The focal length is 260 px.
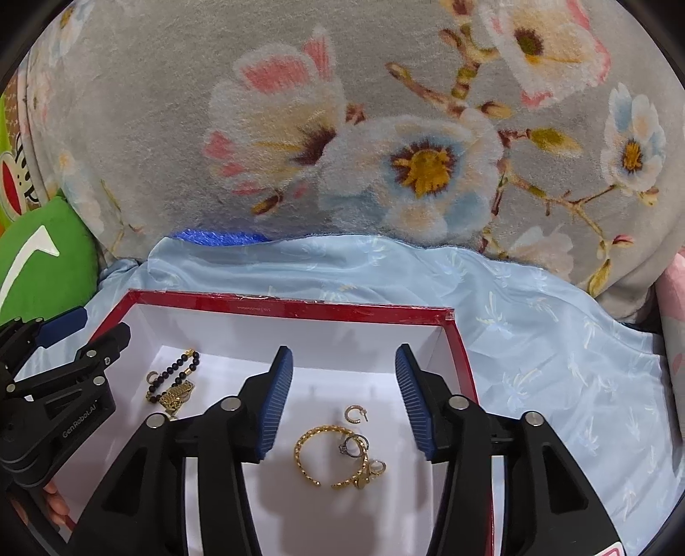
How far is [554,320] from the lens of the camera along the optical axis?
9.56 inches

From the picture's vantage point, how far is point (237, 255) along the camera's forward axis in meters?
0.309

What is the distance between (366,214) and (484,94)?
0.201 metres

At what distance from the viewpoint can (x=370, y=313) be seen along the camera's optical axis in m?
0.206

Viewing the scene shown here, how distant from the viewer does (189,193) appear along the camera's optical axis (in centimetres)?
30.9

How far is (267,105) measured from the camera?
0.217 metres

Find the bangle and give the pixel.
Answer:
(332, 455)

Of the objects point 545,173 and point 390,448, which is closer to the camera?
point 390,448

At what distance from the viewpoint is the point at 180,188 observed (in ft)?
0.986

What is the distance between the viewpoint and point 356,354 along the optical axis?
0.772 feet

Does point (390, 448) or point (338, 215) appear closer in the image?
point (390, 448)

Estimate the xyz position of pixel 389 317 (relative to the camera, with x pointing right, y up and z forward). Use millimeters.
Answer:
(36, -23, 206)

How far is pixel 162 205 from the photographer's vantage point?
0.320 m

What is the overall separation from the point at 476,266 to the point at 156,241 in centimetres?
48.9

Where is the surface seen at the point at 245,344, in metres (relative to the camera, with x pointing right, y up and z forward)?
(-0.097, -0.056, 0.243)

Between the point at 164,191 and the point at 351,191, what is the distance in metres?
0.270

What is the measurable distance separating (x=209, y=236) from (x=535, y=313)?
444mm

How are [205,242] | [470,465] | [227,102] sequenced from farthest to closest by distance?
[205,242] > [227,102] > [470,465]
